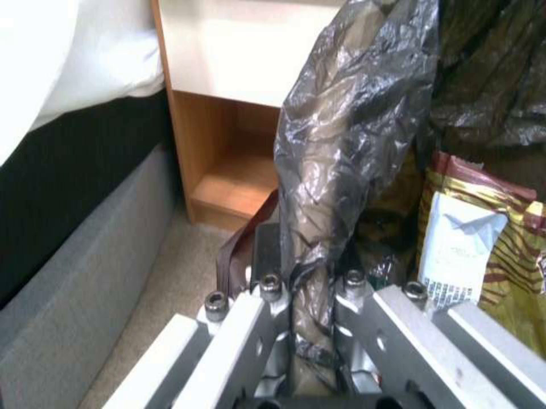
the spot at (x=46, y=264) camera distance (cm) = 34.9
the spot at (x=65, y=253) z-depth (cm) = 37.0
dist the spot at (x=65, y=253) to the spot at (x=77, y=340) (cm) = 9.6
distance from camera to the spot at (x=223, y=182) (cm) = 72.3
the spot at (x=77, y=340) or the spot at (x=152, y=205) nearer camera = spot at (x=77, y=340)
